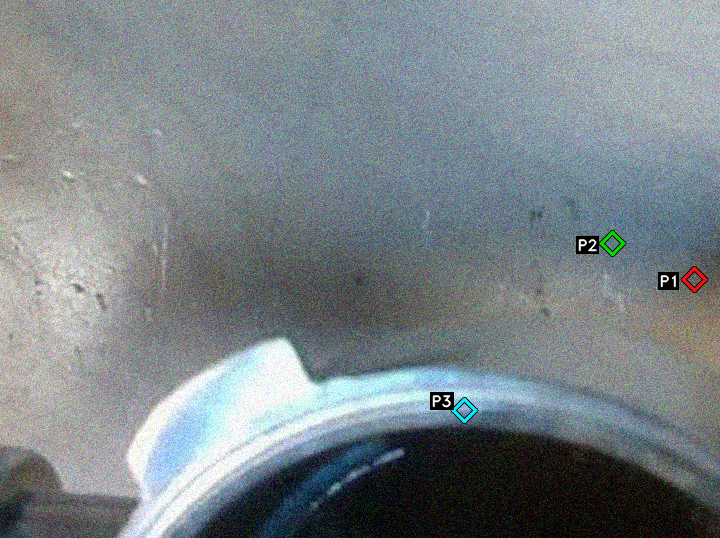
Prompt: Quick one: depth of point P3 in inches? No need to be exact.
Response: About 4 in

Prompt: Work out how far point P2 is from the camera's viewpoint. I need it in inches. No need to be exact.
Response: About 12 in

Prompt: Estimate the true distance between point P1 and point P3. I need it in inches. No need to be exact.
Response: About 8 in

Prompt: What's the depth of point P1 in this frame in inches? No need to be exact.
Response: About 11 in

